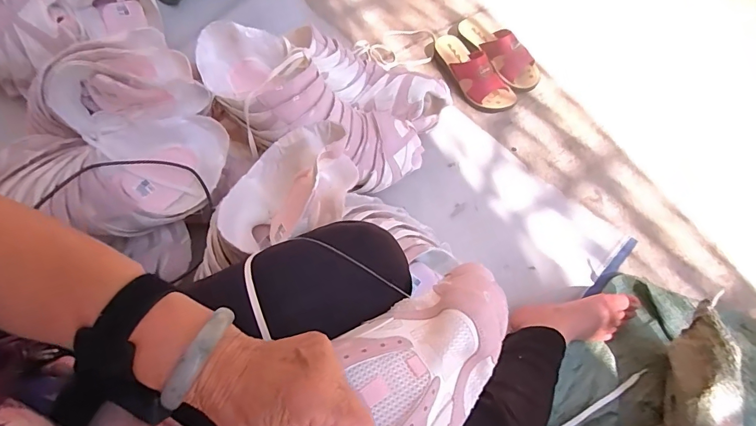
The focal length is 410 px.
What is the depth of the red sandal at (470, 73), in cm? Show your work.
Opposite edges: (443, 34), (501, 111)
Physical size ≈ 20.8 cm
Size in the image = √((501 - 443)² + (111 - 34)²) = 96 px
Distance = focal length × physical size / size in the image = 410 × 20.8 / 96 = 88.8 cm
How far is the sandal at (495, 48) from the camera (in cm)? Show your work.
Opposite edges: (465, 18), (536, 86)
Physical size ≈ 22.0 cm
Size in the image = √((536 - 465)² + (86 - 18)²) = 98 px
Distance = focal length × physical size / size in the image = 410 × 22.0 / 98 = 92.0 cm
